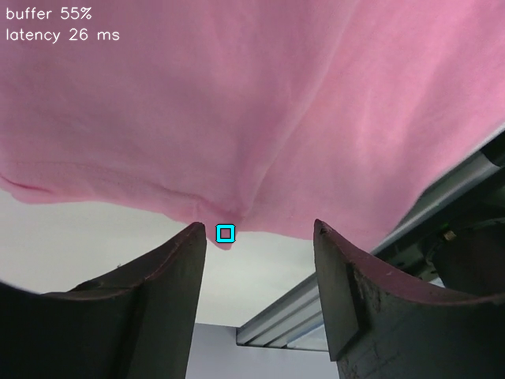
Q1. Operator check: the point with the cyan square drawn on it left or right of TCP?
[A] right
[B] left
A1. [B] left

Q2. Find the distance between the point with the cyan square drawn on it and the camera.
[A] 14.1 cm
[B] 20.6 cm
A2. [B] 20.6 cm

